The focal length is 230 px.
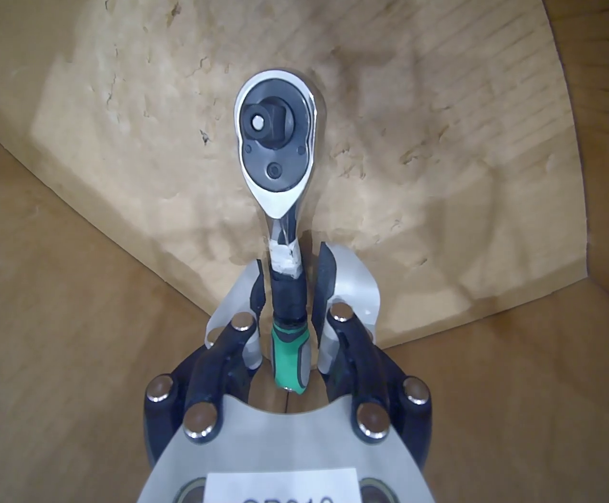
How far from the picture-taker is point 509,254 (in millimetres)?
123

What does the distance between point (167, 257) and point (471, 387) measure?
207 mm

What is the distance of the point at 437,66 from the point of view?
0.083m

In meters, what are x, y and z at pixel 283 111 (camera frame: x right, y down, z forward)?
(-0.008, -0.048, 0.080)

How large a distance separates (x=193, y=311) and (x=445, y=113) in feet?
0.663

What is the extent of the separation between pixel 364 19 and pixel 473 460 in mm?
195

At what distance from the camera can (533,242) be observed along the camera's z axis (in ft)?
0.385

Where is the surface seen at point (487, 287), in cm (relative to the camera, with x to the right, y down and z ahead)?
(10.8, 2.3, 13.7)

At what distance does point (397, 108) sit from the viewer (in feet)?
0.303

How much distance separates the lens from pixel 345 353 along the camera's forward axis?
7.4 cm

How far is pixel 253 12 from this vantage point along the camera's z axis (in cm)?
7.8

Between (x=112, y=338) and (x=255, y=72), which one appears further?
(x=112, y=338)

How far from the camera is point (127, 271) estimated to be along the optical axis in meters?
0.164

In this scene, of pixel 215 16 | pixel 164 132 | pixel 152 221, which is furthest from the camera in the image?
pixel 152 221

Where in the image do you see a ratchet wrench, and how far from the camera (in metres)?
(276,136), 0.082 metres

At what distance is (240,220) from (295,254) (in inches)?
1.70

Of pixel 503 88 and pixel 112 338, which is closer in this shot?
pixel 503 88

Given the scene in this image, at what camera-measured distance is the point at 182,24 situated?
0.270 ft
